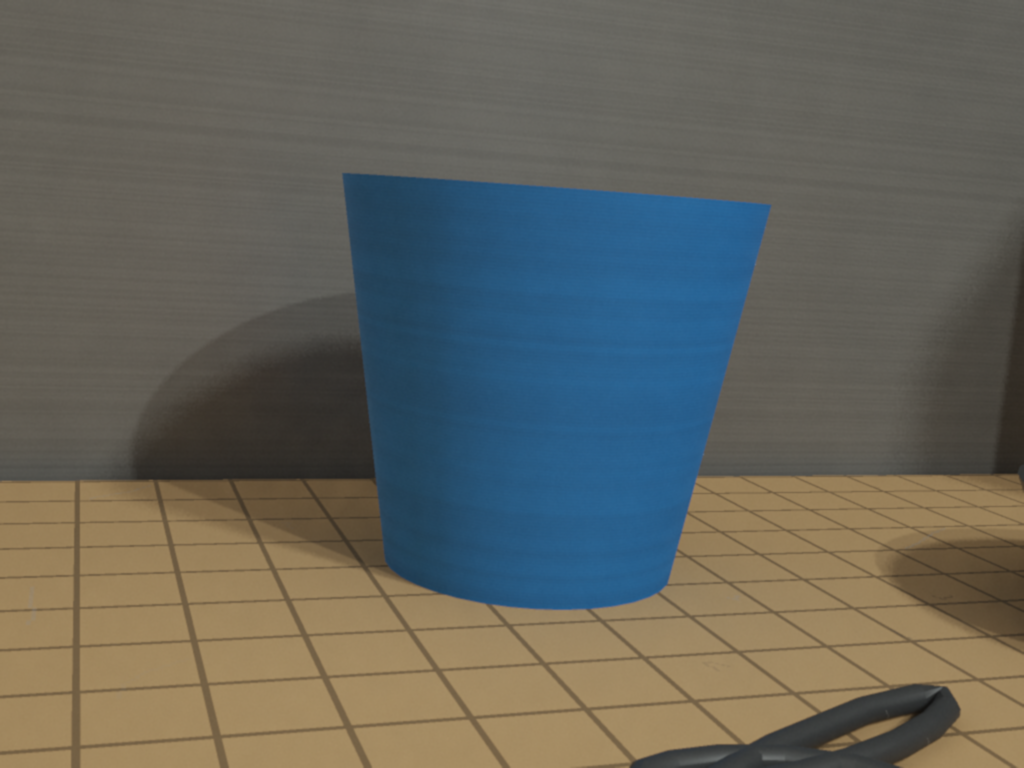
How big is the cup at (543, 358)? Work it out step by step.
Actual size: about 7.9 cm
Edges: (525, 607), (556, 187)
Size in the image = sqrt((556 - 525)^2 + (607 - 187)^2) = 421 px
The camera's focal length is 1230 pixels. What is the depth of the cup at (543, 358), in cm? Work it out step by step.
Distance from the camera = focal length * actual size / size in the image = 1230 * 7.9 / 421 = 23.1 cm
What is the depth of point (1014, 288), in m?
0.398
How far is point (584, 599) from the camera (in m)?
0.233
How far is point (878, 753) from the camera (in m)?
0.172
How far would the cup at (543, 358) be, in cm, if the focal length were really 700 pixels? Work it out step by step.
Distance from the camera = focal length * actual size / size in the image = 700 * 7.9 / 421 = 13.1 cm
